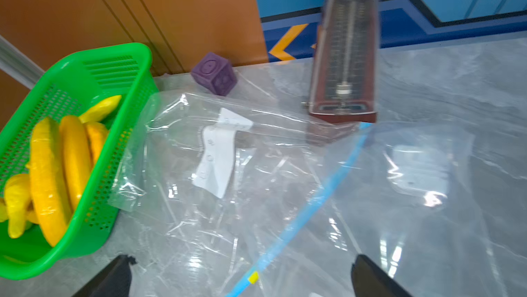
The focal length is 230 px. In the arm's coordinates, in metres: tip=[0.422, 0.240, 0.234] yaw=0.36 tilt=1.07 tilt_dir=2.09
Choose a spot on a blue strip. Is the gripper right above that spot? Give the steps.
Blue strip: at (323, 194)
Going straight down, the gripper lands at: (295, 288)
Gap right in the image ≈ 0.049 m
Gap up in the image ≈ 0.102 m
Image right, in the arm's axes = (cos(yaw), sin(yaw)) = (cos(0.36), sin(0.36)) = (0.936, 0.352)
Image up, in the arm's axes = (-sin(yaw), cos(yaw)) = (-0.352, 0.936)
Move = gap right × image right + gap up × image up = 0.049 × (0.936, 0.352) + 0.102 × (-0.352, 0.936) = (0.010, 0.113) m
Target = tip + move = (0.422, 0.240) + (0.010, 0.113) = (0.432, 0.353) m
Distance to move = √(0.010² + 0.113²) = 0.113 m
Lined up (within 0.02 m)? 0.113 ≥ 0.02, so no
